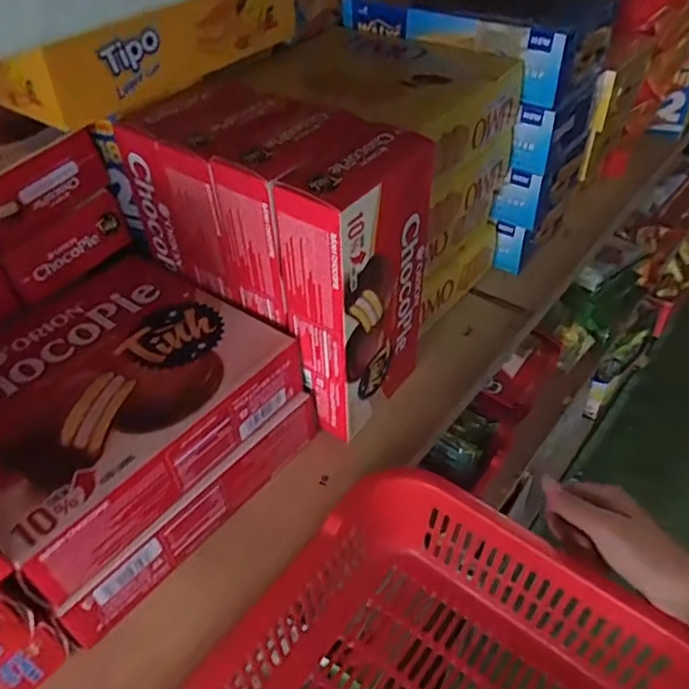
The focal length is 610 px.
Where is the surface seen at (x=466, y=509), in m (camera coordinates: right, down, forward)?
(0.096, 0.130, 0.478)

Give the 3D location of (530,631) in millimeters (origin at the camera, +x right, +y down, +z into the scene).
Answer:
(152, 235, 497)

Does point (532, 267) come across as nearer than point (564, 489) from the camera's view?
No

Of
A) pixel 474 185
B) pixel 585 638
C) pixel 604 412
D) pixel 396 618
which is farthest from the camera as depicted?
pixel 604 412

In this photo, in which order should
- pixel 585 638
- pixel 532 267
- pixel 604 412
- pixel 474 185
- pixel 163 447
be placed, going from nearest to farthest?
1. pixel 163 447
2. pixel 585 638
3. pixel 474 185
4. pixel 532 267
5. pixel 604 412

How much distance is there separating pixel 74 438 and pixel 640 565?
399 millimetres

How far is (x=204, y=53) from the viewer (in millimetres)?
520

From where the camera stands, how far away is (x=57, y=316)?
0.522 m

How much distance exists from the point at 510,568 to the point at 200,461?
0.259 m

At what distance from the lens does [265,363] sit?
0.467 m

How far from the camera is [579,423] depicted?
173.8cm

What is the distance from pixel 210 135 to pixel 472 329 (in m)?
0.340

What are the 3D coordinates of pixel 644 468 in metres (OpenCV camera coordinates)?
(0.983, 0.406, 1.984)

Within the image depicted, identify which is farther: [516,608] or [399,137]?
[516,608]

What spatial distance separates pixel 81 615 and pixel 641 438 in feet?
6.322

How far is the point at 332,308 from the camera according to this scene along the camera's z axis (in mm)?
433

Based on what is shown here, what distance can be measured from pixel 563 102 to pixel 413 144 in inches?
9.68

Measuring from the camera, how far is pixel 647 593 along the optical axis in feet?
1.346

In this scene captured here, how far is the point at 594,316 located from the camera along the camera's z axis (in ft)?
3.933

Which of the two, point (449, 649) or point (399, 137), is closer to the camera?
point (399, 137)

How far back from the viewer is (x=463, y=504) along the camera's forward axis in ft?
1.575

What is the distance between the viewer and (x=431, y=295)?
0.623m

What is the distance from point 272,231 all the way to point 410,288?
0.449 ft
